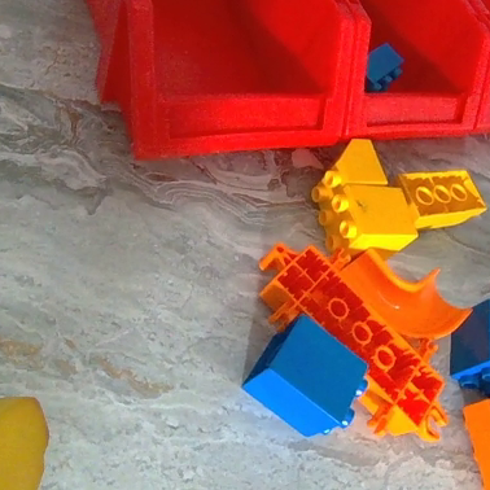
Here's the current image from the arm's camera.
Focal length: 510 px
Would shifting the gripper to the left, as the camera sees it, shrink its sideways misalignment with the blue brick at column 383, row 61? no
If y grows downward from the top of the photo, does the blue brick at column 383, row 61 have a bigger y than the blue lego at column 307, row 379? no
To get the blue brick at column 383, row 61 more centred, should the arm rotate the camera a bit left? no
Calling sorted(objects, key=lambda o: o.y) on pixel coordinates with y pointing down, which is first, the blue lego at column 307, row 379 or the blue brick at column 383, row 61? the blue brick
